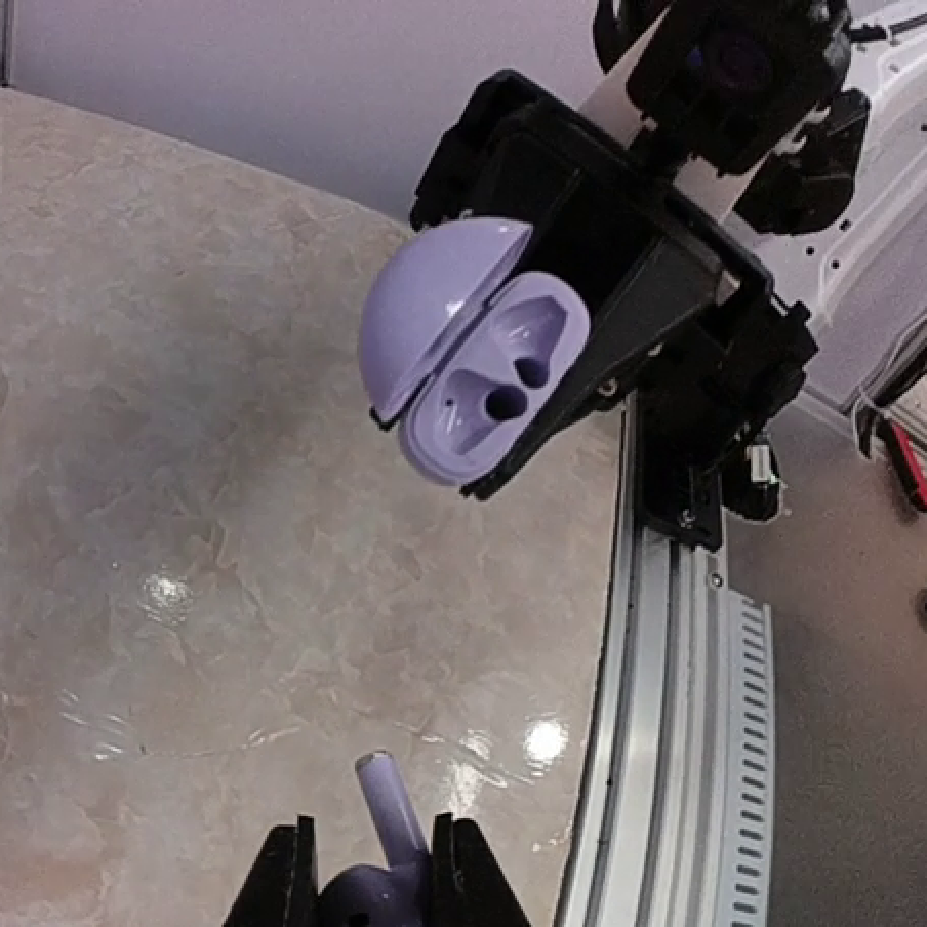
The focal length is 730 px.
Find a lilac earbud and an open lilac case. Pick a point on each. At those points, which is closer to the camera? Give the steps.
Lilac earbud: at (372, 913), depth ≈ 8.2 cm
Open lilac case: at (491, 359), depth ≈ 13.8 cm
Depths: 8.2 < 13.8
Closer to the camera: lilac earbud
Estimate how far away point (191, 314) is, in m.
0.457
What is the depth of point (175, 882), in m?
0.255
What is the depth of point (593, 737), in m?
0.350
